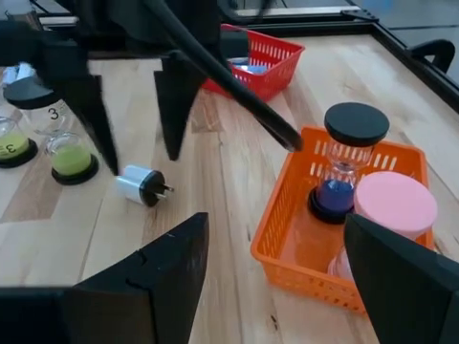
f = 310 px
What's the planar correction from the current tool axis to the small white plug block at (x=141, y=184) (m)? You'd move 0.107 m to the left and 0.052 m down.
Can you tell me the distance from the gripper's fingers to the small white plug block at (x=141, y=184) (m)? I'd put it at 0.202 m.
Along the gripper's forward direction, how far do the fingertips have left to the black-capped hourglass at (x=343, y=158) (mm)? Approx. 130 mm.
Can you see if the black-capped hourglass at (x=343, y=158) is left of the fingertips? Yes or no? No.
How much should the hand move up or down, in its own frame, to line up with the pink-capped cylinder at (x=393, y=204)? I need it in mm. The TCP, moving up or down in gripper coordinates to center on the pink-capped cylinder at (x=393, y=204), needs to go 20 mm down.
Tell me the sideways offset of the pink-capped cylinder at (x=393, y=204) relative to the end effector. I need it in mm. 70 mm to the right, more or less.
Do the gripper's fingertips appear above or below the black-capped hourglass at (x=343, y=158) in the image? In the image, the gripper's fingertips are below the black-capped hourglass at (x=343, y=158).
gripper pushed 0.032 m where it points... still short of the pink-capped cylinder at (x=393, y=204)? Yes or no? Yes.
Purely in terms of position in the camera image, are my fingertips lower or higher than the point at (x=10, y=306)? The fingertips are higher in the camera image.
